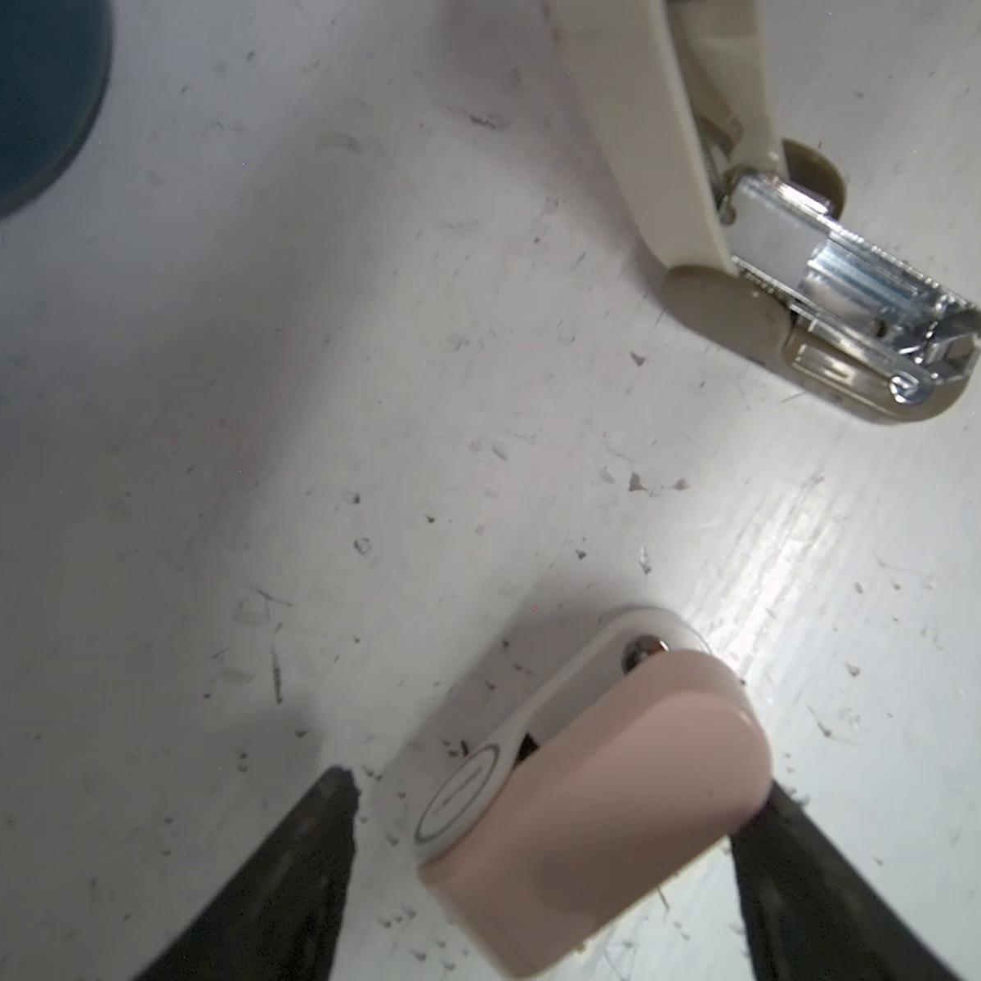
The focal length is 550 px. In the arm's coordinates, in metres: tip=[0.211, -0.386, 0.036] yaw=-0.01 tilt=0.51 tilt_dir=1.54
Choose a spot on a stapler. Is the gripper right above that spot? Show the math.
Stapler: pixel (781, 284)
Going straight down, the gripper lands at: (535, 797)
Offset right in the image ≈ 0.045 m
Offset up in the image ≈ 0.084 m
Image right, in the arm's axes = (cos(yaw), sin(yaw)) = (cos(-0.01), sin(-0.01)) = (1.000, -0.010)
Image up, in the arm's axes = (-sin(yaw), cos(yaw)) = (0.010, 1.000)
Move = offset right × image right + offset up × image up = 0.045 × (1.000, -0.010) + 0.084 × (0.010, 1.000) = (0.046, 0.084) m
Goal = tip + move = (0.211, -0.386) + (0.046, 0.084) = (0.257, -0.302) m
Length of the move = √(0.046² + 0.084²) = 0.096 m
Lined up (within 0.02 m)? 0.096 ≥ 0.02, so no
